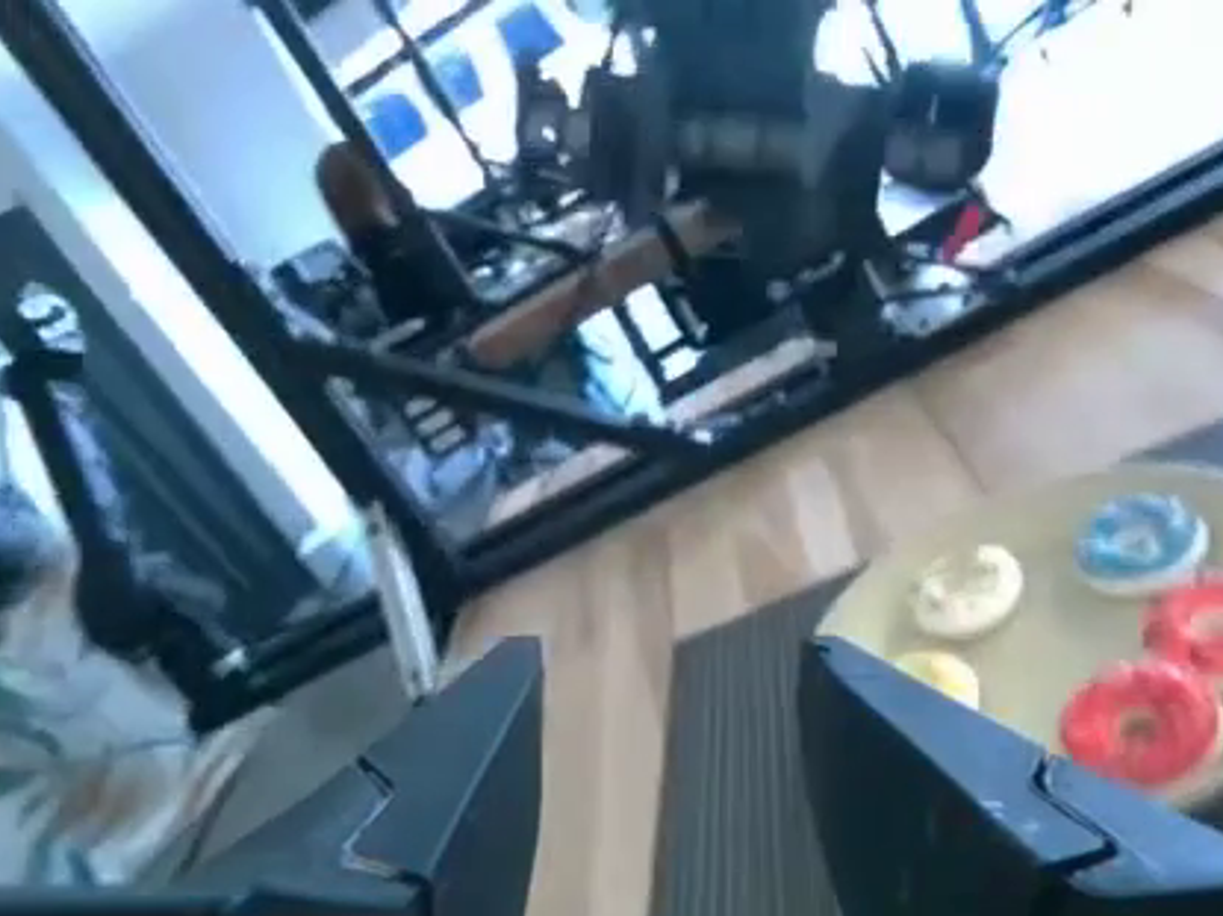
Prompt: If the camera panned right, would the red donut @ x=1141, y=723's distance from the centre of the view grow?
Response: no

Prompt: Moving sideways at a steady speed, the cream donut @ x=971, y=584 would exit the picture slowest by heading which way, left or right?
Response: left

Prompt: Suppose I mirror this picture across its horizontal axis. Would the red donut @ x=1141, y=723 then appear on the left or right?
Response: right

